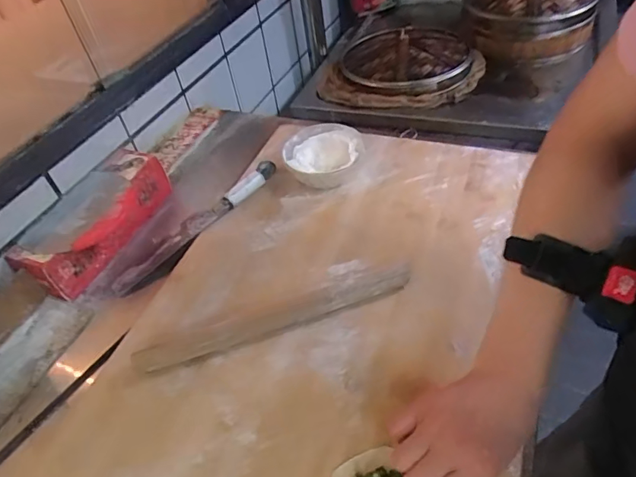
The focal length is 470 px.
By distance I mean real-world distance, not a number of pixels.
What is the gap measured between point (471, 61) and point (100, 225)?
0.81 metres

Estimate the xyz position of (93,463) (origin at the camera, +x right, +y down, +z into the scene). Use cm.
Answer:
(-21.4, 21.5, 44.6)

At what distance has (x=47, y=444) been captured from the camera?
0.47 m

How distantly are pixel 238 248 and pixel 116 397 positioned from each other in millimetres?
228

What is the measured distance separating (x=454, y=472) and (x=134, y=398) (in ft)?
1.05

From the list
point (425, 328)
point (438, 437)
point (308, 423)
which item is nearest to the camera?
point (438, 437)

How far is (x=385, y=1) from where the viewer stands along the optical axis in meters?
1.25

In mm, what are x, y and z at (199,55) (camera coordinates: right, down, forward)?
(-209, -321, 820)

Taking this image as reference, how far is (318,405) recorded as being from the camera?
1.529 ft

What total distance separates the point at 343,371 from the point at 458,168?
0.36m

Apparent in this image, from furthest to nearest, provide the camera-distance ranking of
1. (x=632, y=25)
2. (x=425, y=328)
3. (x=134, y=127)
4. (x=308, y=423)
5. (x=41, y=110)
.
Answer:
(x=41, y=110) > (x=134, y=127) > (x=425, y=328) > (x=308, y=423) > (x=632, y=25)

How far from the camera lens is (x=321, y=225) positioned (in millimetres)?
634

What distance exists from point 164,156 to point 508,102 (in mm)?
680

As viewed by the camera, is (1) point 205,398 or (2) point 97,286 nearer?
(1) point 205,398

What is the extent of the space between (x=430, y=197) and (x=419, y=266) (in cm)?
12.5

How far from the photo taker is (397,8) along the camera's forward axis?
4.164 feet

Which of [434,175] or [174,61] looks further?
[174,61]

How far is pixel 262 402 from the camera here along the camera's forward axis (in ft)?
1.55

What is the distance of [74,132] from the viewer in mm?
642

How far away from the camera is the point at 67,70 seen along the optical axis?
3.592ft

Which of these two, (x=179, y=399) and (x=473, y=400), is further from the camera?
(x=179, y=399)

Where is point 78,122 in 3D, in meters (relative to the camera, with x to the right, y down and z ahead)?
(-0.332, -0.161, 0.648)

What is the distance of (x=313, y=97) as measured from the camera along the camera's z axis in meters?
1.04
